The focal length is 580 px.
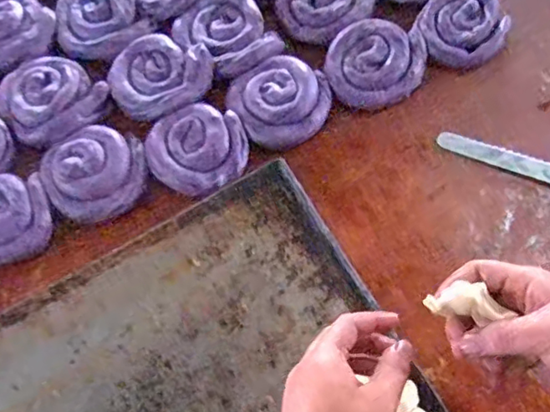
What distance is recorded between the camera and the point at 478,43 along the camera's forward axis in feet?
2.232

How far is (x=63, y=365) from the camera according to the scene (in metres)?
0.579

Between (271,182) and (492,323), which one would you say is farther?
(271,182)

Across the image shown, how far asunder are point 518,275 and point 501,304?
2.5 centimetres

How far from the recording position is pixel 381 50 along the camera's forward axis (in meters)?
0.680

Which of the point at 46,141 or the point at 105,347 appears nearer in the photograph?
the point at 105,347

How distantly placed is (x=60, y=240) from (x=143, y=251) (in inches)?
3.76

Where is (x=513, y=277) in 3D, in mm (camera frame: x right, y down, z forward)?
(173, 51, 400)

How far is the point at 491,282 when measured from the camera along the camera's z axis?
40.7cm

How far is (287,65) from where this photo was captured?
0.693m

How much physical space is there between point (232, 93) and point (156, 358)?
1.012 ft

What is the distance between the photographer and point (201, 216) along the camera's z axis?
62.1cm

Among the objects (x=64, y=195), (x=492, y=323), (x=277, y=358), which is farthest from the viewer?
(x=64, y=195)

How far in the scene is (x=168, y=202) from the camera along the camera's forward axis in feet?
2.101

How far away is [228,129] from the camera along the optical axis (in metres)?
0.667

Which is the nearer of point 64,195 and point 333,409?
point 333,409

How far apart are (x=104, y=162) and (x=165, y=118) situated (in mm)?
85

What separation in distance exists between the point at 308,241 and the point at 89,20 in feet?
1.335

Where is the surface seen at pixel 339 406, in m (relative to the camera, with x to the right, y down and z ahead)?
(0.044, 0.137, 0.384)

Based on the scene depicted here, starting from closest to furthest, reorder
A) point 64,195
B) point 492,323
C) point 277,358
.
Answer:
point 492,323 < point 277,358 < point 64,195

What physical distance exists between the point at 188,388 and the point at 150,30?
0.440m

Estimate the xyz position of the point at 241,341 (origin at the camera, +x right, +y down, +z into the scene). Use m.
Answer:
(-0.033, 0.135, 0.575)

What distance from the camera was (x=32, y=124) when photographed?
0.701 metres
